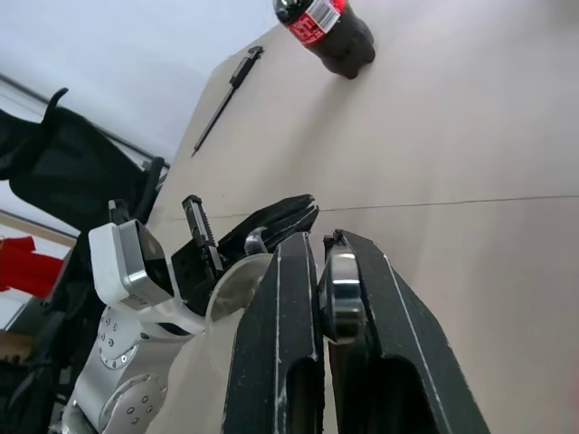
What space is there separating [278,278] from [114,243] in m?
0.159

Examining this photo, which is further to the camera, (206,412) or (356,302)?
(206,412)

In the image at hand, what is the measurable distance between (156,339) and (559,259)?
0.263 m

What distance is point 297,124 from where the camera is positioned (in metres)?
0.461

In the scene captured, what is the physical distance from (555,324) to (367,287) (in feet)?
0.565

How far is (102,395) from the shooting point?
26.1cm

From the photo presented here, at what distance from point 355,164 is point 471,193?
0.410ft

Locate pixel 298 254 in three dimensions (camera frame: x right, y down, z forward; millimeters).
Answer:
(3, 9, 81)

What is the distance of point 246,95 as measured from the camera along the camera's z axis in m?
0.645

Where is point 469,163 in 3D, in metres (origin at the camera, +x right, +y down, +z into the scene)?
(0.135, -0.039, 0.260)

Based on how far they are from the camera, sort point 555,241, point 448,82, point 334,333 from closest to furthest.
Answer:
point 334,333 → point 555,241 → point 448,82

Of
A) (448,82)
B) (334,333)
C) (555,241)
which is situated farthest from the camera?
(448,82)

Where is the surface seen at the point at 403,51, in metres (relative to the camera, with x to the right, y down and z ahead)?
(0.123, -0.172, 0.369)

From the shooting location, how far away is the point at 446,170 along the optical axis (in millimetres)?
272

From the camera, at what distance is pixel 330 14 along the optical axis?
1.172 ft

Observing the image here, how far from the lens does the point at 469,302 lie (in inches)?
8.65

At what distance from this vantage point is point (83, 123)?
101.8 centimetres

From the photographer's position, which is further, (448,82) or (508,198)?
(448,82)

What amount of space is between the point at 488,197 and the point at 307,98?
294 mm

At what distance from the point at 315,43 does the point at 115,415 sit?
38.4cm

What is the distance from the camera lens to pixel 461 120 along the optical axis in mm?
281

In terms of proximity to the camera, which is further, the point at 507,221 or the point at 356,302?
the point at 507,221

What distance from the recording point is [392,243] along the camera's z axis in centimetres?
27.9
